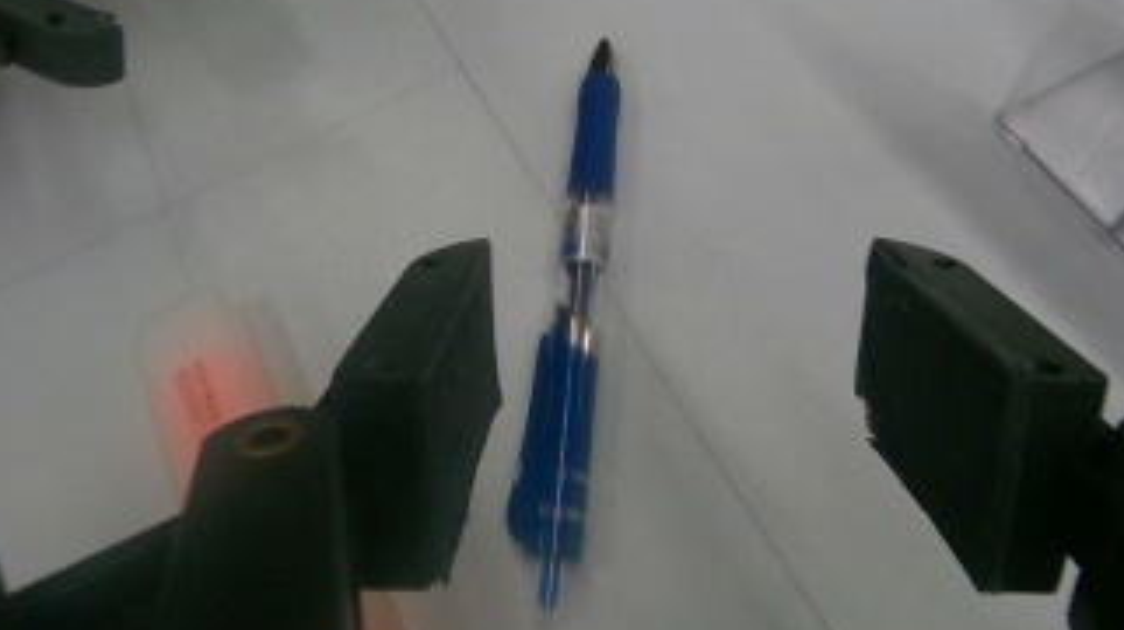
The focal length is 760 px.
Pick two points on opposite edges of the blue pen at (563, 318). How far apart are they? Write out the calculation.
Physical size ≈ 12.8 cm
Opposite edges: (539, 603), (583, 83)
Size in pixels = √((583 - 539)² + (603 - 83)²) = 522 px
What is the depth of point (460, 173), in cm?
20.8
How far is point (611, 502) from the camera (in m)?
0.16
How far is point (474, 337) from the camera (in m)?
0.09
